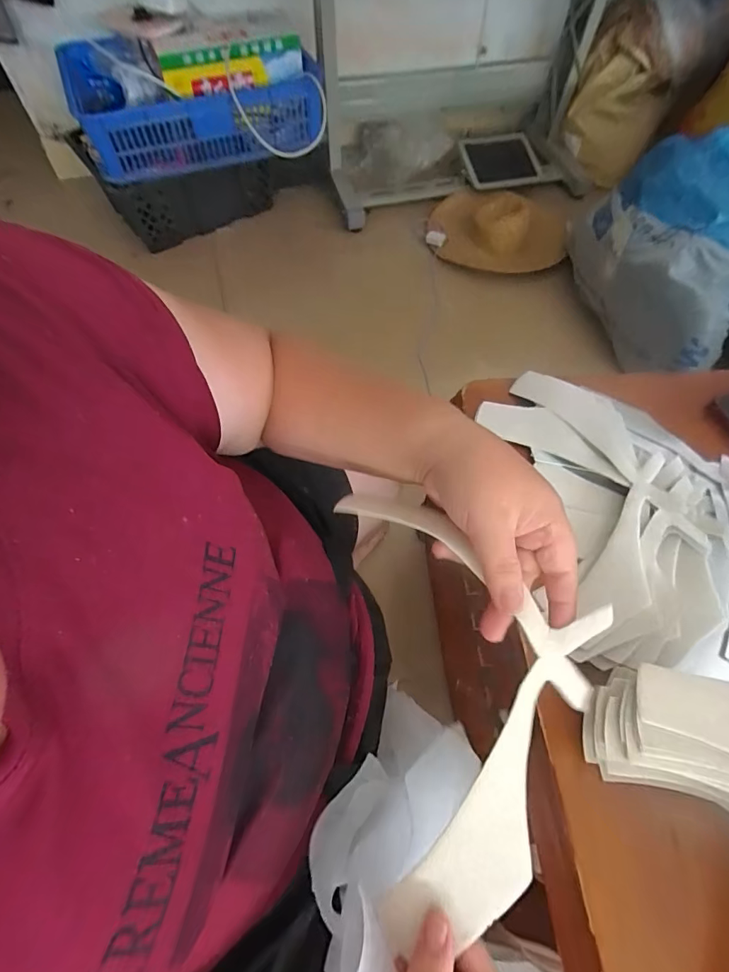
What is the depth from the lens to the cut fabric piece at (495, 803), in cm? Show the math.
Opposite edges: (411, 505), (457, 957)
True size across the line of sight ≈ 27.7 cm
Size in pixels = √((457 − 411)² + (957 − 505)²) = 454 px
Focal length ≈ 450 px
Depth = focal length × true size / size in pixels = 450 × 27.7 / 454 = 27.5 cm
